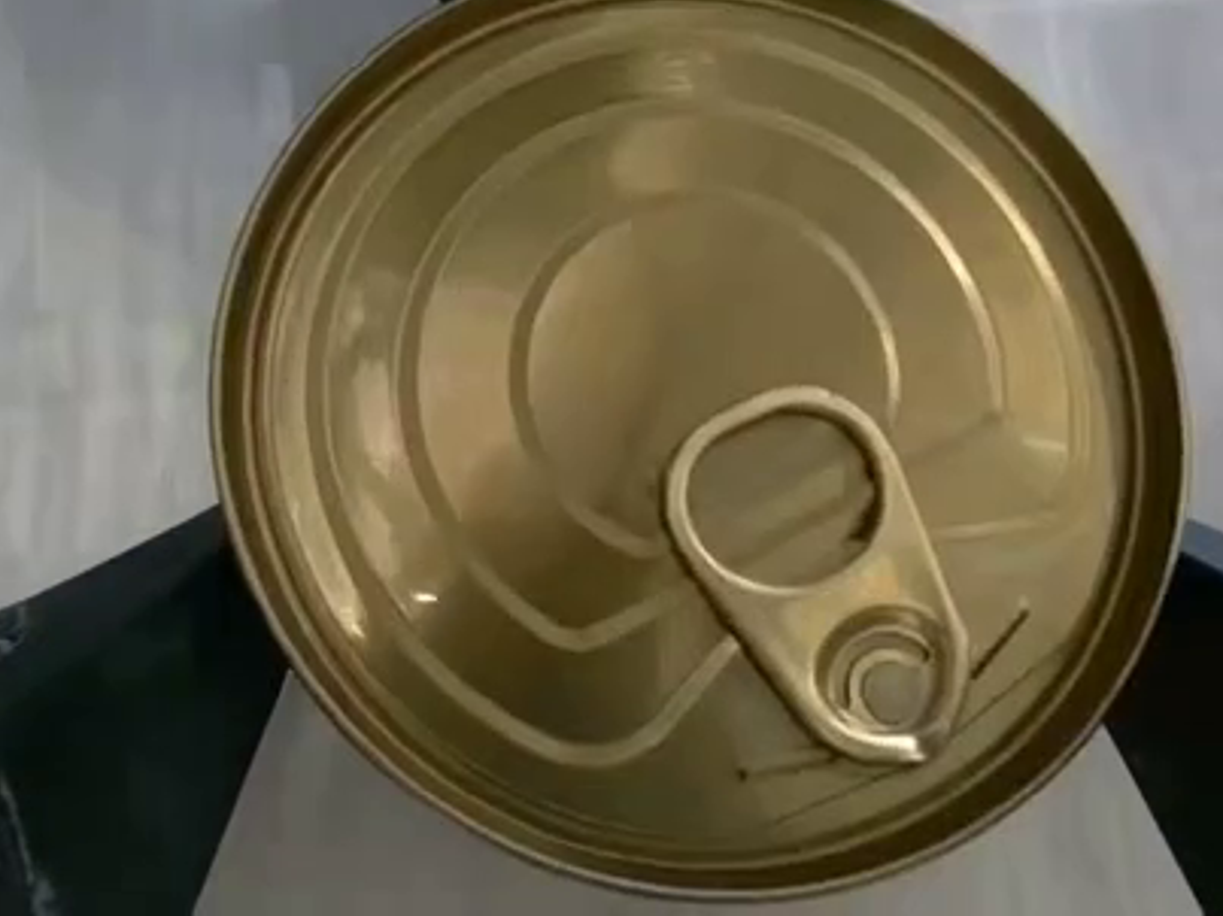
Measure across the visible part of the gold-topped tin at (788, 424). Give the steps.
Real size ≈ 7.6 cm
Endpoints: (213, 424), (1182, 424)
Size in the image = 1182 - 213 = 969 px
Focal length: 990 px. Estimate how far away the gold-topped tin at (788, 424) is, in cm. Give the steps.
Depth = focal length * real size / size in the image = 990 * 7.6 / 969 = 7.8 cm
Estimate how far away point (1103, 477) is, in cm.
7.9
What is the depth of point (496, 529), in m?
0.076
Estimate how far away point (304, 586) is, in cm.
7.3
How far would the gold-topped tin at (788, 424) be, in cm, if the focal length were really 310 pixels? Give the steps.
Depth = focal length * real size / size in the image = 310 * 7.6 / 969 = 2.4 cm
